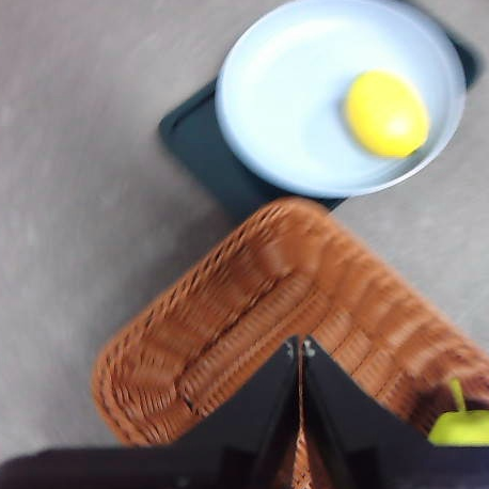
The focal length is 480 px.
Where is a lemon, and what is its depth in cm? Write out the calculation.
Position in the image: (385, 114)
Edges: (364, 72), (406, 156)
Size in the image = √((406 - 364)² + (156 - 72)²) = 94 px
Physical size ≈ 7.4 cm
Distance from the camera = focal length × physical size / size in the image = 480 × 7.4 / 94 = 37.8 cm
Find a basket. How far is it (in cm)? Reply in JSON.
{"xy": [272, 308], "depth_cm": 37.5}
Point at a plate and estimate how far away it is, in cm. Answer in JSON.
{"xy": [283, 84], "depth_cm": 44.3}
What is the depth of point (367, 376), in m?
0.356
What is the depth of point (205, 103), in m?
0.444
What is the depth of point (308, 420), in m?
0.111
